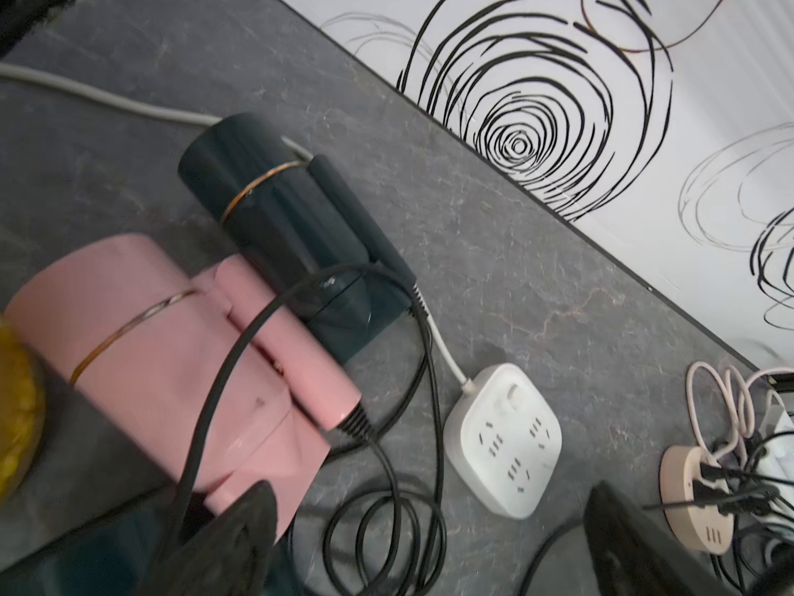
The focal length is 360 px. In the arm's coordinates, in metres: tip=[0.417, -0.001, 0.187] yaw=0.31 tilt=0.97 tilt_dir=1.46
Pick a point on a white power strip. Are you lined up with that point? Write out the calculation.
White power strip: pixel (503, 434)
Going straight down, the gripper lands at: (307, 466)
Error right in the picture ≈ 0.159 m
Error up in the picture ≈ 0.018 m
Picture right, in the arm's axes = (cos(yaw), sin(yaw)) = (cos(0.31), sin(0.31)) = (0.952, 0.305)
Picture up, in the arm's axes = (-sin(yaw), cos(yaw)) = (-0.305, 0.952)
Move = error right × picture right + error up × picture up = 0.159 × (0.952, 0.305) + 0.018 × (-0.305, 0.952) = (0.146, 0.066) m
New position = tip + move = (0.417, -0.001) + (0.146, 0.066) = (0.563, 0.065) m
Distance to move = √(0.146² + 0.066²) = 0.160 m
Lined up (within 0.02 m)? 0.160 ≥ 0.02, so no
